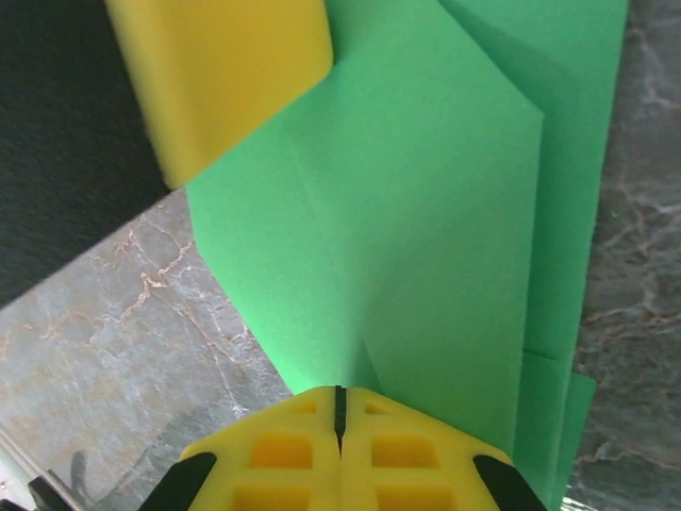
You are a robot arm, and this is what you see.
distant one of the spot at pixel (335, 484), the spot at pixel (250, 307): the spot at pixel (250, 307)
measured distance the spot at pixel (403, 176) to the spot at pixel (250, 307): 0.058 m
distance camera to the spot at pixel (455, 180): 0.065 m
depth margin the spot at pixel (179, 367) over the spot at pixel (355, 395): 0.065 m
